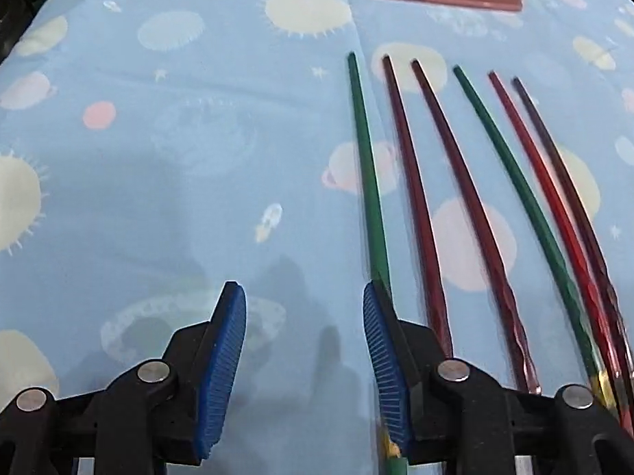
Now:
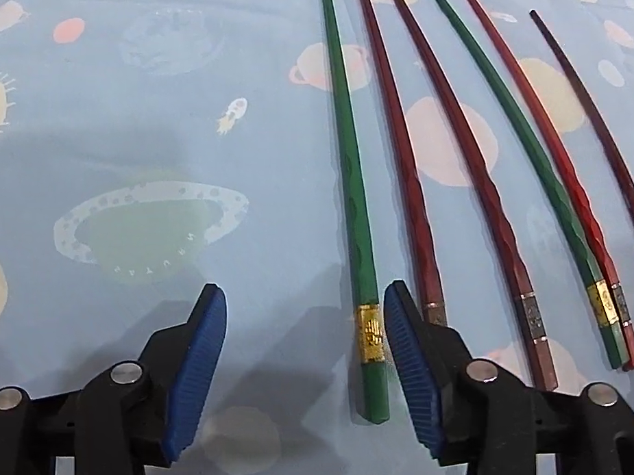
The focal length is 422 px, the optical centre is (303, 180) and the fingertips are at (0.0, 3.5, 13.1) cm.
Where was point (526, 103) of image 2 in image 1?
[544, 196]
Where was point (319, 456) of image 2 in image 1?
out of view
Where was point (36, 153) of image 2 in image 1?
[75, 250]
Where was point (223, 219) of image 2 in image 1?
[263, 328]
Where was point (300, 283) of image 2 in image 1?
[331, 387]
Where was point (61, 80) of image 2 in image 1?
[95, 172]
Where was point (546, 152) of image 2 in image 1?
[560, 247]
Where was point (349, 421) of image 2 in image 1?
out of view
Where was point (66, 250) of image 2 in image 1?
[114, 352]
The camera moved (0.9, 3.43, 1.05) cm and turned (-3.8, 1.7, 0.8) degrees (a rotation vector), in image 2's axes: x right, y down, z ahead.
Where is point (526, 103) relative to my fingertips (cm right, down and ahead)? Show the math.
Match in image 1: (544, 196)
Lens distortion: too large to triangulate
Depth by eye ≈ 20.0 cm
Right of the camera ≈ 11.9 cm
Down from the camera ≈ -4.1 cm
From the fingertips = (right, down, depth) − fingertips = (11.9, -4.1, 20.0) − (0.0, 3.5, 13.1) = (11.9, -7.6, 6.9) cm
Is that point where the fingertips would close? no
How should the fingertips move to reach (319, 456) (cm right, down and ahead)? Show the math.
Match in image 1: out of view, so can't triangulate
Depth by eye ≈ 11.2 cm
Right of the camera ≈ 0.5 cm
Down from the camera ≈ 8.7 cm
From the fingertips = (right, down, depth) − fingertips = (0.5, 8.7, 11.2) − (0.0, 3.5, 13.1) = (0.5, 5.2, -1.9) cm
Is that point where the fingertips would close? no
